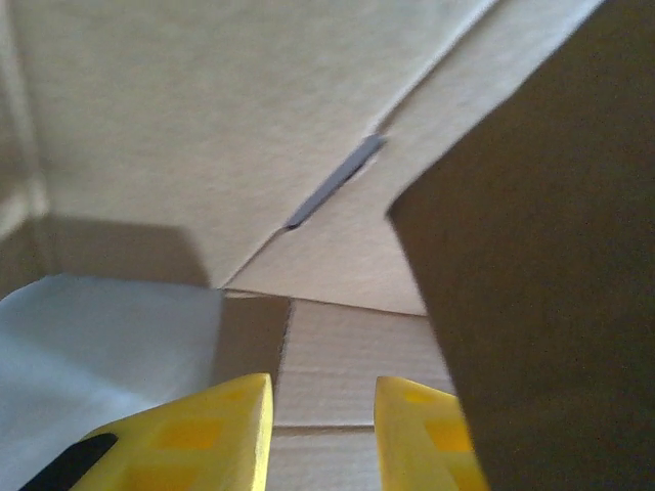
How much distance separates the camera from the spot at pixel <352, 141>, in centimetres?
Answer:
roughly 6.8 centimetres
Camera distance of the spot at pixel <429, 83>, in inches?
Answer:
roughly 2.2 inches
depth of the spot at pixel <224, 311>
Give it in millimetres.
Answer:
roughly 144 millimetres
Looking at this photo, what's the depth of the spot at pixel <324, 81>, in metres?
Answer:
roughly 0.056 metres
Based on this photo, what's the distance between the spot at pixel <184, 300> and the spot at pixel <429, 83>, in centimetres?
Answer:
roughly 11.1 centimetres
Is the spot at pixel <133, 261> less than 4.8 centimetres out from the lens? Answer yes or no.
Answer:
no
